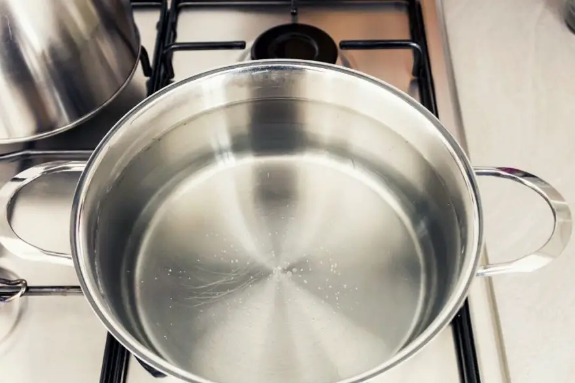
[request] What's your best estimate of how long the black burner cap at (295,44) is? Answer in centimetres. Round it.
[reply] Around 6 centimeters
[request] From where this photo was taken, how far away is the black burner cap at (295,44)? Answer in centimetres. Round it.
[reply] Around 65 centimeters
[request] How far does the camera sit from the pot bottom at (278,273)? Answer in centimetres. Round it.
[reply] Around 60 centimeters
